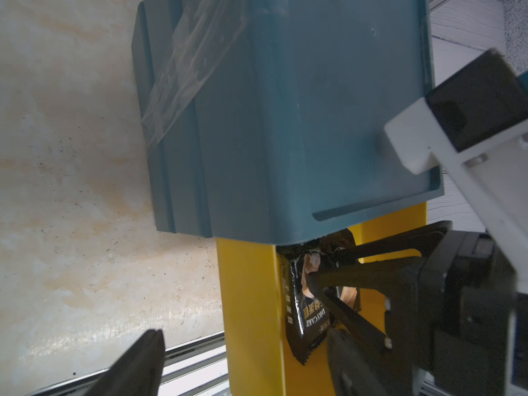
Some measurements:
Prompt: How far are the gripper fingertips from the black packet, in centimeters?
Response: 10

